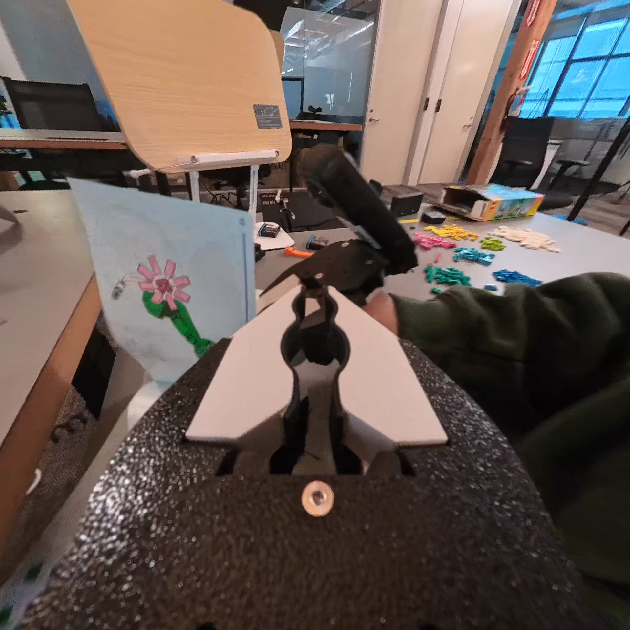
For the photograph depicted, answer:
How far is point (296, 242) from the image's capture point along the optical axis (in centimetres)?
60.2

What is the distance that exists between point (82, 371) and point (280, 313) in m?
0.36

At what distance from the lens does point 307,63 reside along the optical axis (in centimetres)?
326.3

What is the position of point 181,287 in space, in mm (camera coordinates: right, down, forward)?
(-81, -17, 160)

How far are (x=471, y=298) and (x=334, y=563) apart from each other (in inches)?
10.07

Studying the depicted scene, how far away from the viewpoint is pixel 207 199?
9.856ft

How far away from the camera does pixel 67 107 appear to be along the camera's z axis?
69.22 inches

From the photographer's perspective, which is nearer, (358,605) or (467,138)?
(358,605)

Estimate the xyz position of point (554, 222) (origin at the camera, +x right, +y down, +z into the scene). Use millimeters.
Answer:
(765, -295, 844)

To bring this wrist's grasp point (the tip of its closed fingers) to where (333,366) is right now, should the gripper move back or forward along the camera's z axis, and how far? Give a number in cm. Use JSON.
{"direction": "forward", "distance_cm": 15.7}

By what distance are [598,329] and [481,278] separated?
1.047ft

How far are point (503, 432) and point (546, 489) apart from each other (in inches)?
2.94

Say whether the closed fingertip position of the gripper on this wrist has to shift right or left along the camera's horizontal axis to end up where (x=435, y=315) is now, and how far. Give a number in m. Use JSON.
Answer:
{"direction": "right", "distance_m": 0.108}

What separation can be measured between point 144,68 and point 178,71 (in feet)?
0.17

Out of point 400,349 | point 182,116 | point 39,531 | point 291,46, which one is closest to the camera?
point 400,349

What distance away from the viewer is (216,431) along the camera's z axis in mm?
65

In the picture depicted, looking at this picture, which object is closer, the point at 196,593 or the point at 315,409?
the point at 196,593

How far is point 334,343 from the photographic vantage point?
0.10 metres

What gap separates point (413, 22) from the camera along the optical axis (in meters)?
3.40

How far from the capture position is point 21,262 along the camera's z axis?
0.31 m

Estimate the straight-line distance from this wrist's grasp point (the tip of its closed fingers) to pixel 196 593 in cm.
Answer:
12.8

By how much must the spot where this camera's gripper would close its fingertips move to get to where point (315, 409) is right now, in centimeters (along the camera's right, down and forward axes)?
(0.0, 10.9, 11.0)

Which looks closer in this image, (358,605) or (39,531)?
(358,605)

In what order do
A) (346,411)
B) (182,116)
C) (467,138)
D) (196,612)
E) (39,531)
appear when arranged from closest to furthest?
(196,612), (346,411), (39,531), (182,116), (467,138)

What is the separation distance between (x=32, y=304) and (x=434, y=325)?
1.215ft

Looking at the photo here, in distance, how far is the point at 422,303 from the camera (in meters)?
0.24

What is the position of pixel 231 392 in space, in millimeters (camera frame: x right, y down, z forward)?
(-24, 22, 75)
